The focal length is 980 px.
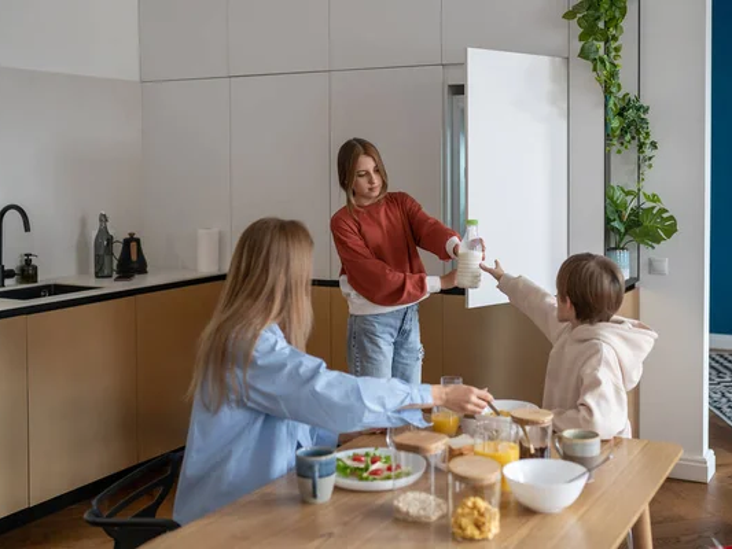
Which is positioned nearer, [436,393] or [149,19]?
[436,393]

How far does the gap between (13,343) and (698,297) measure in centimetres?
274

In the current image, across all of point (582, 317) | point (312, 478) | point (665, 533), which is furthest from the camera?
point (665, 533)

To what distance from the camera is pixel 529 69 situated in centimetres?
387

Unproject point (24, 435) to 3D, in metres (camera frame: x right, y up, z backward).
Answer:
(-1.27, -0.60, -3.62)

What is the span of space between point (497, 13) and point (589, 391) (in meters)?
2.29

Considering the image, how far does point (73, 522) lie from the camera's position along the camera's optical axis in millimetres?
3797

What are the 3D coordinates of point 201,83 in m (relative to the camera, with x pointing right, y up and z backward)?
(-0.82, 0.95, -4.83)

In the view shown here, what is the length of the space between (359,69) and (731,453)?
2495 millimetres

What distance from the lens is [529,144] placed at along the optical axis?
3883mm

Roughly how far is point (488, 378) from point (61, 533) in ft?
5.96

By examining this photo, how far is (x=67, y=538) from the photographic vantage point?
3.63 metres

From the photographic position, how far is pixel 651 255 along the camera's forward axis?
13.7ft

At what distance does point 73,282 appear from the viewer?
445cm

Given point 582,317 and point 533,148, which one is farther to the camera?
point 533,148

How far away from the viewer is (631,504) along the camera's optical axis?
185 cm

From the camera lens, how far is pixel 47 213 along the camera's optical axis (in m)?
4.47

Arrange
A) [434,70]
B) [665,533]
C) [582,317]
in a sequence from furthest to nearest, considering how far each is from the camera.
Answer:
[434,70] → [665,533] → [582,317]

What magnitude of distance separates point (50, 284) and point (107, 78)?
1095mm

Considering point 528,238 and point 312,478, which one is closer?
point 312,478

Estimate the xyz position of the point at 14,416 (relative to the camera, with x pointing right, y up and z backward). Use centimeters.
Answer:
(-128, -52, -357)

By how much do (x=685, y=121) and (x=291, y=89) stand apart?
5.81 feet

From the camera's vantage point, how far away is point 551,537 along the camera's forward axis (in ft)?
5.54
